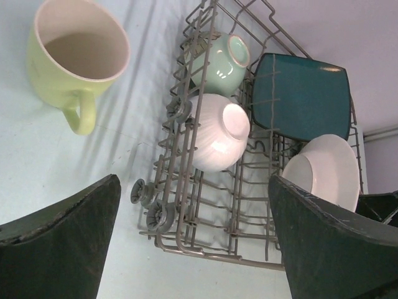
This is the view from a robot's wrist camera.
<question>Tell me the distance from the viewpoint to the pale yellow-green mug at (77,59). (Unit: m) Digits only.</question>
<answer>0.293</answer>
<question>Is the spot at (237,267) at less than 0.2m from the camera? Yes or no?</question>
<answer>no</answer>
